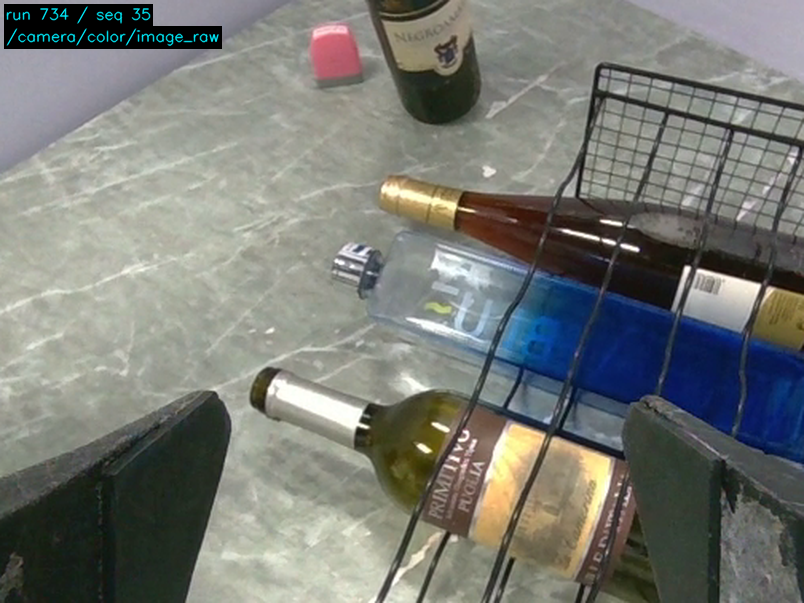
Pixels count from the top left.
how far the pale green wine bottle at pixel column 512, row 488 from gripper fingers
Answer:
0.210 meters
